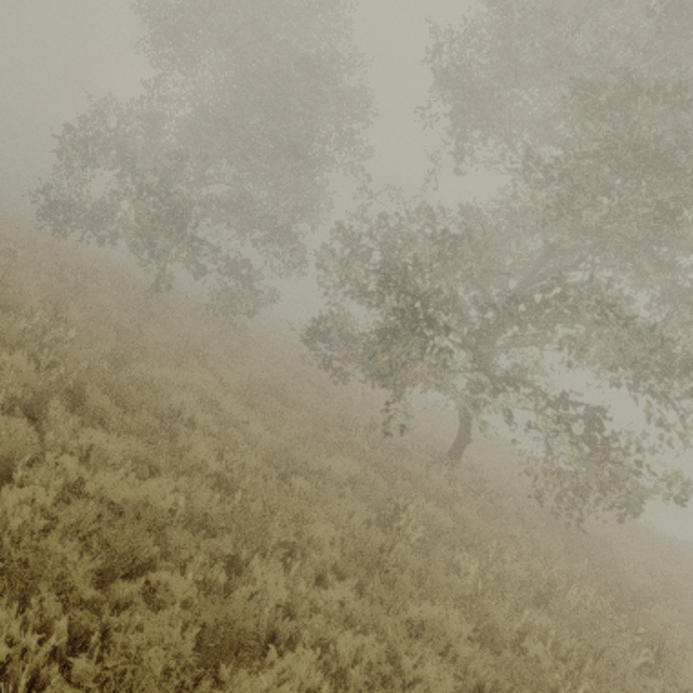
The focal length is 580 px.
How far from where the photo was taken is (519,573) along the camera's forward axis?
9.31 m

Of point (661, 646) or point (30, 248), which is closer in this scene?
point (661, 646)

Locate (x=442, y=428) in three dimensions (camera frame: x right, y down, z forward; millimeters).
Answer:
(3796, 3283, 24737)

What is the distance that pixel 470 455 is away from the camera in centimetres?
2053

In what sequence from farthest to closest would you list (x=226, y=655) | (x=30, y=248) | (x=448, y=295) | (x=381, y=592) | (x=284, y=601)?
(x=30, y=248) > (x=448, y=295) > (x=381, y=592) > (x=284, y=601) > (x=226, y=655)

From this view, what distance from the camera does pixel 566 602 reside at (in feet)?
28.0

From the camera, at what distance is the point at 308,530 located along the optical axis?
7012 mm

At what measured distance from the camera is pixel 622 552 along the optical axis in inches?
587

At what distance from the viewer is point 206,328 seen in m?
19.4

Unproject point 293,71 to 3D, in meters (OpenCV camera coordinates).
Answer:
(-1.88, -9.47, 19.34)

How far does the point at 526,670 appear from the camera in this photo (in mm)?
6558

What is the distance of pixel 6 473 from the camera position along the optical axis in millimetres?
5435

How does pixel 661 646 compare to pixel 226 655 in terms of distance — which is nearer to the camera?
pixel 226 655

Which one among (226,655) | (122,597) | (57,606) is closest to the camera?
(57,606)

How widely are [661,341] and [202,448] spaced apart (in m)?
7.93

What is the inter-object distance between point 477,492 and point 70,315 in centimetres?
988

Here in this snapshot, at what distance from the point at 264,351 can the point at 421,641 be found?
17.5 metres

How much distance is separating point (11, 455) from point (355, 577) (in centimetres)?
372

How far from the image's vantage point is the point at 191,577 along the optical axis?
511cm

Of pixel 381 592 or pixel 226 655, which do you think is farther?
pixel 381 592

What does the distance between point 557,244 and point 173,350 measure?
32.5 feet
